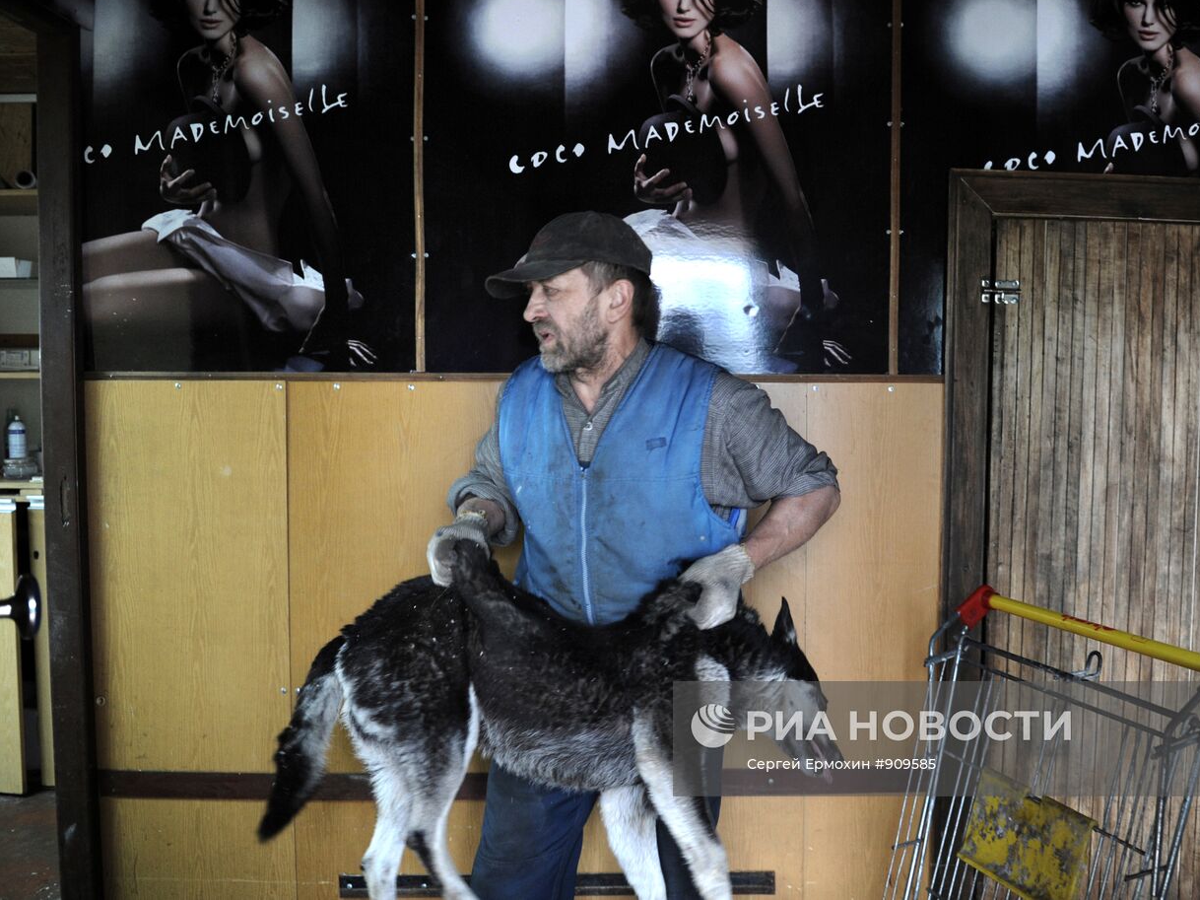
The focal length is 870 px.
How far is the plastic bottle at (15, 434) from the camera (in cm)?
372.9
